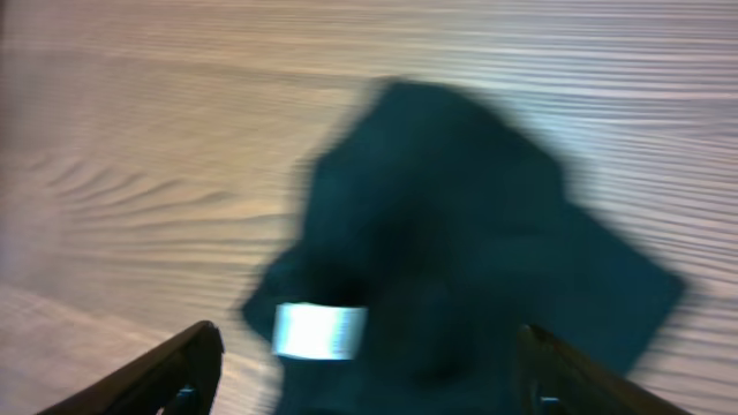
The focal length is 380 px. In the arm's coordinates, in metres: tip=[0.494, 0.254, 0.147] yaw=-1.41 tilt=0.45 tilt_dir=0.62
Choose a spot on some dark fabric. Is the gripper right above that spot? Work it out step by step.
Dark fabric: at (446, 241)
Where the gripper would land: (415, 254)
Error right in the image ≈ 0.020 m
Error up in the image ≈ 0.009 m
Image right, in the arm's axes = (cos(yaw), sin(yaw)) = (cos(-1.41), sin(-1.41)) = (0.160, -0.987)
Image up, in the arm's axes = (-sin(yaw), cos(yaw)) = (0.987, 0.160)
Move = error right × image right + error up × image up = 0.020 × (0.160, -0.987) + 0.009 × (0.987, 0.160) = (0.012, -0.018) m
Goal = tip + move = (0.494, 0.254) + (0.012, -0.018) = (0.506, 0.236) m
Length of the move = √(0.012² + (-0.018)²) = 0.022 m
Lined up (within 0.02 m)? 0.022 ≥ 0.02, so no
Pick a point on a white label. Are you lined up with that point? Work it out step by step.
White label: at (318, 330)
Where the gripper would land: (415, 254)
Error right in the image ≈ -0.065 m
Error up in the image ≈ -0.055 m
Image right, in the arm's axes = (cos(yaw), sin(yaw)) = (cos(-1.41), sin(-1.41)) = (0.160, -0.987)
Image up, in the arm's axes = (-sin(yaw), cos(yaw)) = (0.987, 0.160)
Move = error right × image right + error up × image up = -0.065 × (0.160, -0.987) + (-0.055) × (0.987, 0.160) = (-0.065, 0.055) m
Goal = tip + move = (0.494, 0.254) + (-0.065, 0.055) = (0.429, 0.309) m
Length of the move = √((-0.065)² + 0.055²) = 0.085 m
Lined up (within 0.02 m)? 0.085 ≥ 0.02, so no
